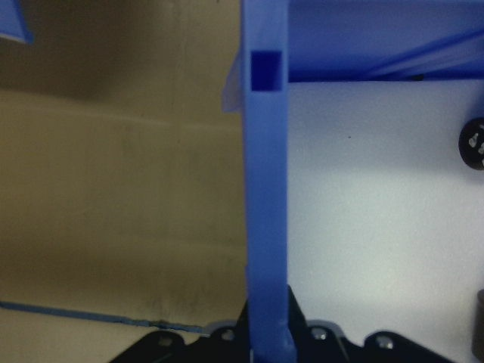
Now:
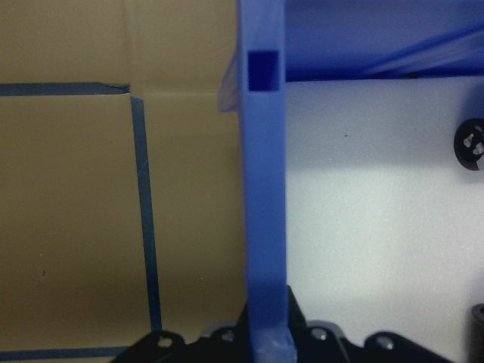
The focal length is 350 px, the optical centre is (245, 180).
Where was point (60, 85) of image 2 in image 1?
out of view
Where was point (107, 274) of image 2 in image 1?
out of view
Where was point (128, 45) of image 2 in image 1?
out of view
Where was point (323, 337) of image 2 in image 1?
on the gripper
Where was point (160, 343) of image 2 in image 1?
on the gripper
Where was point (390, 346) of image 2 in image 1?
on the gripper
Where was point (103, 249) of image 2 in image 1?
out of view
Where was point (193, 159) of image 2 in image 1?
out of view
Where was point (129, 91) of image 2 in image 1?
out of view
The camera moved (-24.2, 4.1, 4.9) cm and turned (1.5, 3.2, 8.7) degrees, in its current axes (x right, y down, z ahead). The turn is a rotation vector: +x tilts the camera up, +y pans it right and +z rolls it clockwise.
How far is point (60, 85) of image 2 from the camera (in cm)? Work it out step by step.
Match in image 1: out of view, so can't triangulate
Depth ≈ 28.4 cm
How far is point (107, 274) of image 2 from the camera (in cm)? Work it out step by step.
Match in image 1: out of view, so can't triangulate
Depth ≈ 31.5 cm
